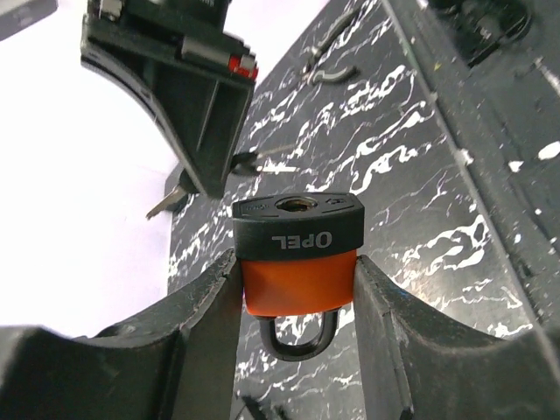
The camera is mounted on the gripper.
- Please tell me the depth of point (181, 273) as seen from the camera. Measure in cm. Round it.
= 84
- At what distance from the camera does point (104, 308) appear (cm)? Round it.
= 79
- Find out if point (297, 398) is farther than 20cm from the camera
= yes
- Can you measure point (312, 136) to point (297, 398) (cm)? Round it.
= 36
